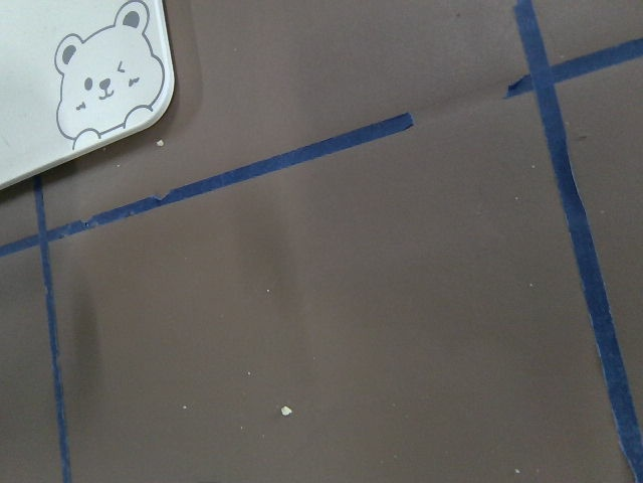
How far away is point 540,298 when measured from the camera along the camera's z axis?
0.248 m

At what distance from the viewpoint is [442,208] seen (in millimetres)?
270

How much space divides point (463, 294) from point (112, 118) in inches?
11.70

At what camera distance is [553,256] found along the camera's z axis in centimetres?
24.7

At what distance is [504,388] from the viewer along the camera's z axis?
0.252 metres

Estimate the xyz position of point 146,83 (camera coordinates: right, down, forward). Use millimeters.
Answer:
(-136, -121, 357)

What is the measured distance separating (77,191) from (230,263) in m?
0.161

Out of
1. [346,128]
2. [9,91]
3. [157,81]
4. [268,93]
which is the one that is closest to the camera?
[346,128]

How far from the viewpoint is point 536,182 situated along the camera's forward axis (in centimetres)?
25.2

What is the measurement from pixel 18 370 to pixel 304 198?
0.999ft

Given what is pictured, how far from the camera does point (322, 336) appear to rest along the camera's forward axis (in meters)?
0.295

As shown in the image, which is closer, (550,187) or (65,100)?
(550,187)

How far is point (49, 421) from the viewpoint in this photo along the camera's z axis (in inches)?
15.11

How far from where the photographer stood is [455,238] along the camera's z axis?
0.267m

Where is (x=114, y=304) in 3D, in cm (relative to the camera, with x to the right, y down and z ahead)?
(-16.3, 5.0, 36.3)

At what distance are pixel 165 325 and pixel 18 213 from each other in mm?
189

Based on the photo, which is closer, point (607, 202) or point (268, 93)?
point (607, 202)

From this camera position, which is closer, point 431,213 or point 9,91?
point 431,213

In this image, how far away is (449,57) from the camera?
27.3 cm

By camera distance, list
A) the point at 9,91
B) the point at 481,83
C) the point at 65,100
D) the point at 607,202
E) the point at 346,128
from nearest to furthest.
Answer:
the point at 607,202
the point at 481,83
the point at 346,128
the point at 65,100
the point at 9,91

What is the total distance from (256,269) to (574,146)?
0.204 meters

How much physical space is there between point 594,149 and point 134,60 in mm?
327

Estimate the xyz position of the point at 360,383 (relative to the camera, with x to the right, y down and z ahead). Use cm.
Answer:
(2.3, 8.8, 28.4)
